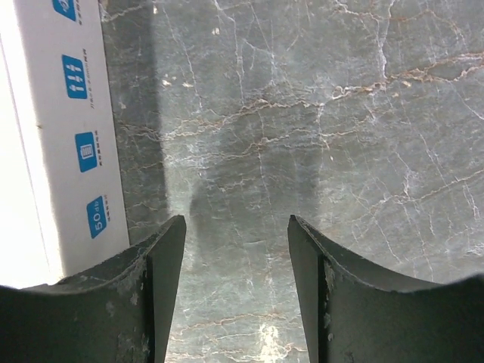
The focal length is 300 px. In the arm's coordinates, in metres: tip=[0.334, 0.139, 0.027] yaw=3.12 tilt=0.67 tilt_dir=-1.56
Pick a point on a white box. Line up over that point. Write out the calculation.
White box: at (63, 217)
Where the gripper would land: (237, 214)
Offset right in the picture ≈ -0.061 m
Offset up in the picture ≈ 0.017 m
Picture right, in the arm's axes = (cos(yaw), sin(yaw)) = (cos(3.12), sin(3.12)) = (-1.000, 0.022)
Picture up, in the arm's axes = (-sin(yaw), cos(yaw)) = (-0.022, -1.000)
Move = offset right · picture right + offset up · picture up = -0.061 · (-1.000, 0.022) + 0.017 · (-0.022, -1.000) = (0.061, -0.018) m
New position = tip + move = (0.334, 0.139) + (0.061, -0.018) = (0.395, 0.121) m
Distance to move = √(0.061² + (-0.018)²) = 0.064 m
Already lined up (within 0.02 m)? 0.064 ≥ 0.02, so no
